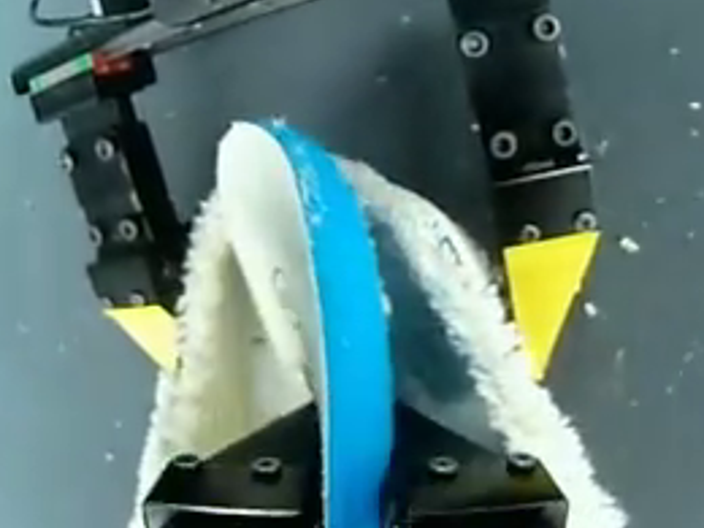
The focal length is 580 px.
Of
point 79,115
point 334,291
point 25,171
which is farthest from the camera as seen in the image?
point 25,171

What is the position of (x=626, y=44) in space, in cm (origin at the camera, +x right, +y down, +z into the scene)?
(7.8, -6.0, 14.0)

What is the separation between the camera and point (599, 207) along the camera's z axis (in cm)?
13.8

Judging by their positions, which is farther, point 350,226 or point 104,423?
point 104,423

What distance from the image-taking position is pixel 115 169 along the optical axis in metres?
0.126

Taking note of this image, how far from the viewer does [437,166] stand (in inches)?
6.01

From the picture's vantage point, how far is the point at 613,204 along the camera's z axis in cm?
13.7

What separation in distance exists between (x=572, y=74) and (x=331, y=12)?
0.079m

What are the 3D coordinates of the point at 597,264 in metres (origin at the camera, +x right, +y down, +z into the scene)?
(0.062, 0.001, 0.136)

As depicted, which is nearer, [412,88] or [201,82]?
[412,88]

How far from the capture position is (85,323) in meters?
0.184

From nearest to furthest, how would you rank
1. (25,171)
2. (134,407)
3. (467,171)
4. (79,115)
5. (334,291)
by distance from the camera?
1. (334,291)
2. (79,115)
3. (467,171)
4. (134,407)
5. (25,171)

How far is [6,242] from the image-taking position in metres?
0.204

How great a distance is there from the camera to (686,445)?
0.400 feet

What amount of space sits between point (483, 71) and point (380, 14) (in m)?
0.080

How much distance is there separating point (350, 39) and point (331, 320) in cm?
11.1

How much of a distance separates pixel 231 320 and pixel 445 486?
0.062m

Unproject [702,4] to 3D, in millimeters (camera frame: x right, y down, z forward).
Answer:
(105, -74, 134)

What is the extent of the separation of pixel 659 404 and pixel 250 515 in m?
0.104

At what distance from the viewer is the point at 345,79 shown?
16.6 cm

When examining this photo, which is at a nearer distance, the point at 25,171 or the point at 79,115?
the point at 79,115

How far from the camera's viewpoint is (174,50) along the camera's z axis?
18.9 cm

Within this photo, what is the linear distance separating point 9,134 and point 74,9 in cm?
6.3
